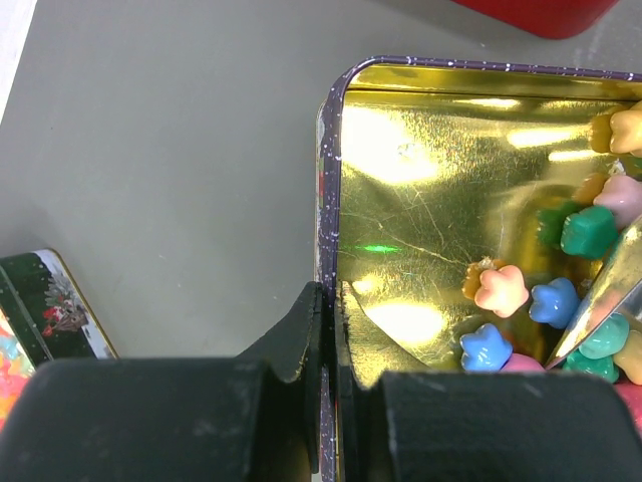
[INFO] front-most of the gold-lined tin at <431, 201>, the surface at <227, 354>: the gold-lined tin at <431, 201>
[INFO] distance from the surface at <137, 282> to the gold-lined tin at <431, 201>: 222 millimetres
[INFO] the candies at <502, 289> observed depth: 195 millimetres
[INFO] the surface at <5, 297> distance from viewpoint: 258 millimetres
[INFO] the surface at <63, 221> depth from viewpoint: 300 millimetres
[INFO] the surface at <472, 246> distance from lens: 198 millimetres
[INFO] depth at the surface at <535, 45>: 198 millimetres
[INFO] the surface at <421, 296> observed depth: 202 millimetres
